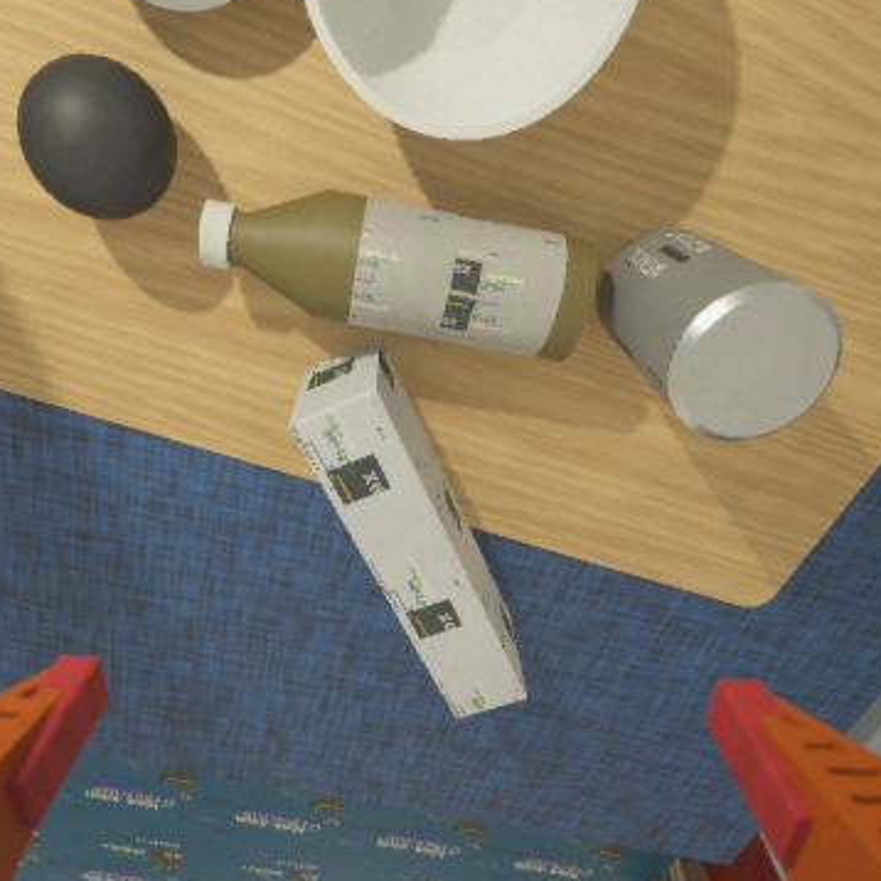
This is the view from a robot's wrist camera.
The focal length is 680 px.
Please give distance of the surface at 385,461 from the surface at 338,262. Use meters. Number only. 0.096
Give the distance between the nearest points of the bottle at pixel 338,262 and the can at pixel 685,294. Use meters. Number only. 0.018
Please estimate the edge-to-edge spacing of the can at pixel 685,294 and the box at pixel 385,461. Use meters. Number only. 0.115
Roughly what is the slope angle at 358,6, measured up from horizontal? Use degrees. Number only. 55
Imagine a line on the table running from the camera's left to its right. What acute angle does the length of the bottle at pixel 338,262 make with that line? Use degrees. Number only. 12
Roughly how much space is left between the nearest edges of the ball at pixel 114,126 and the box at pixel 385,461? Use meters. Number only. 0.112
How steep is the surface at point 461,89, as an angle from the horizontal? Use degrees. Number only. 55
